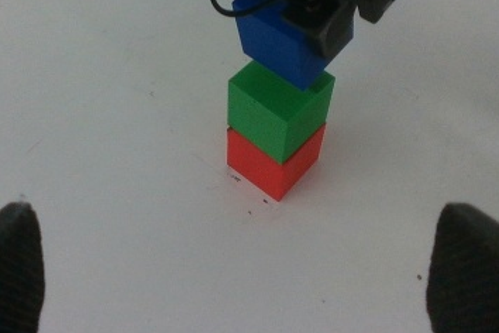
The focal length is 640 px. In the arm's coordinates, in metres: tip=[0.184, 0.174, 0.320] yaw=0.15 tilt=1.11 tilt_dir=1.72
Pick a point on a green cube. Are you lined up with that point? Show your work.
Green cube: at (276, 109)
Where the gripper would land, going straight down: below the image
Offset right in the image ~ 0.042 m
Offset up in the image ~ 0.204 m
Image right, in the arm's axes = (cos(yaw), sin(yaw)) = (cos(0.15), sin(0.15)) = (0.989, 0.149)
Image up, in the arm's axes = (-sin(yaw), cos(yaw)) = (-0.149, 0.989)
Move = offset right * image right + offset up * image up = 0.042 * (0.989, 0.149) + 0.204 * (-0.149, 0.989) = (0.011, 0.208) m
New position = tip + move = (0.184, 0.174) + (0.011, 0.208) = (0.195, 0.382) m
Length of the move = sqrt(0.011**2 + 0.208**2) = 0.208 m
Lined up (within 0.02 m)? 0.208 >= 0.02, so no
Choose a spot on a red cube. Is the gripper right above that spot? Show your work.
Red cube: at (278, 178)
Where the gripper would land, going straight down: below the image
Offset right in the image ~ 0.050 m
Offset up in the image ~ 0.205 m
Image right, in the arm's axes = (cos(yaw), sin(yaw)) = (cos(0.15), sin(0.15)) = (0.989, 0.149)
Image up, in the arm's axes = (-sin(yaw), cos(yaw)) = (-0.149, 0.989)
Move = offset right * image right + offset up * image up = 0.050 * (0.989, 0.149) + 0.205 * (-0.149, 0.989) = (0.019, 0.210) m
New position = tip + move = (0.184, 0.174) + (0.019, 0.210) = (0.203, 0.384) m
Length of the move = sqrt(0.019**2 + 0.210**2) = 0.211 m
Lined up (within 0.02 m)? 0.211 >= 0.02, so no
